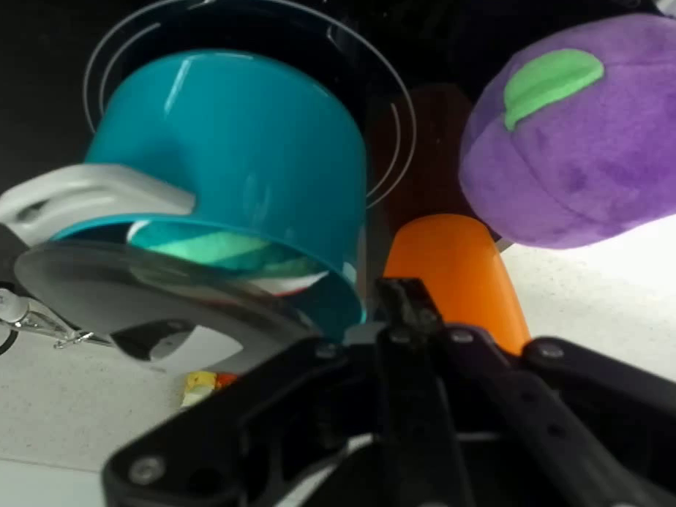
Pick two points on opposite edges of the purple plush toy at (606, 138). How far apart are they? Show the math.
Actual size ≈ 5.9 cm
Endpoints: (566, 29), (639, 224)
Size in pixels = sqrt((639 - 566)^2 + (224 - 29)^2) = 208 px
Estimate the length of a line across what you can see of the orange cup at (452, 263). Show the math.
Actual size ≈ 7.2 cm
Endpoints: (401, 226), (524, 317)
Size in pixels = sqrt((524 - 401)^2 + (317 - 226)^2) = 153 px
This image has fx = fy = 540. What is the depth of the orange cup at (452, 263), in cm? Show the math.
Distance from the camera = focal length * actual size / size in pixels = 540 * 7.2 / 153 = 25.4 cm
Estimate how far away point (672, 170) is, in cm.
13.8
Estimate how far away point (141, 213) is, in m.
0.141
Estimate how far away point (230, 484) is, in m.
0.086
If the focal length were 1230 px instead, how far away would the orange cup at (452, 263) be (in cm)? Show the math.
Distance from the camera = focal length * actual size / size in pixels = 1230 * 7.2 / 153 = 57.9 cm
